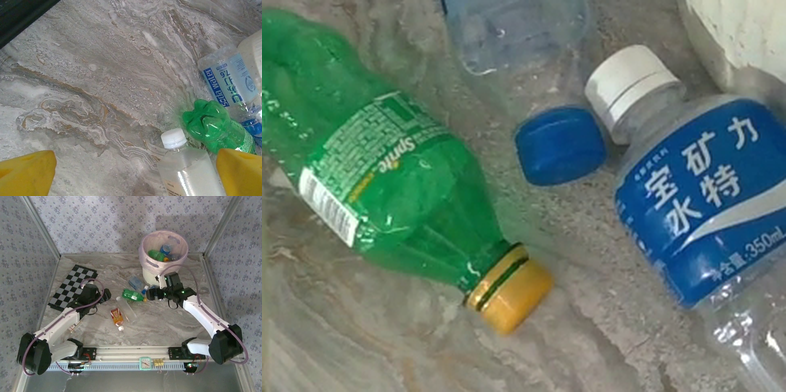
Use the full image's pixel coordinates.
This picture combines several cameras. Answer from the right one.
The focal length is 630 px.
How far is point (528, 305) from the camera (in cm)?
22.9
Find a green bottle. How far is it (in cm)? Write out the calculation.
Position in the image: (375, 174)
Endpoints: (332, 229), (431, 115)
Apparent size = sqrt((431 - 332)**2 + (229 - 115)**2) = 151 px
Real size ~ 5.6 cm
Distance = focal length * real size / apparent size = 630 * 5.6 / 151 = 23.4 cm
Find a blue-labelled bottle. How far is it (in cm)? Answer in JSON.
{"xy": [728, 206], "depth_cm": 18.5}
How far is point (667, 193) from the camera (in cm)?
19.5
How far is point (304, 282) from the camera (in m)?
0.283
